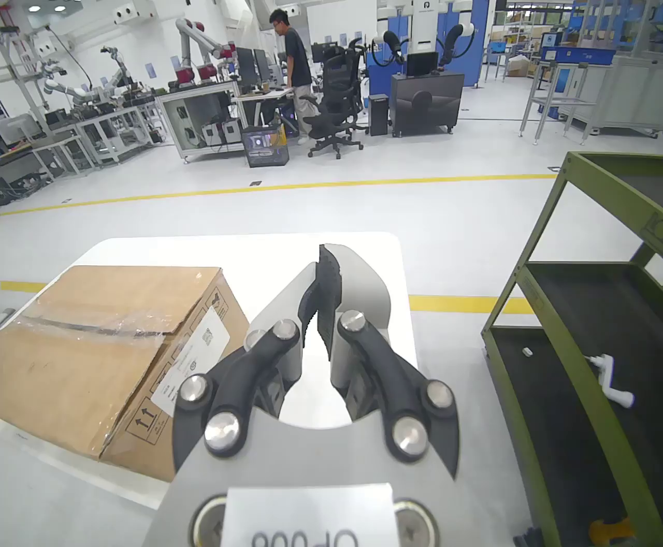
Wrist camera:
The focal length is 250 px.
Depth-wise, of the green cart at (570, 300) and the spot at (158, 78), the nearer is the green cart at (570, 300).
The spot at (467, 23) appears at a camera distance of 2.49 m.
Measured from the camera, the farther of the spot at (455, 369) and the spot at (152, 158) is the spot at (152, 158).
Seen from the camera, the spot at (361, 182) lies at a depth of 2.25 m.
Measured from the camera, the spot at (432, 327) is 1.10 m away.
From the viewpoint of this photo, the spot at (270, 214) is 2.04 m away.
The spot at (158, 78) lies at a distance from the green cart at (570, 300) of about 6.98 m.
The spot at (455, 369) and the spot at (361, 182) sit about 1.76 m from each other.
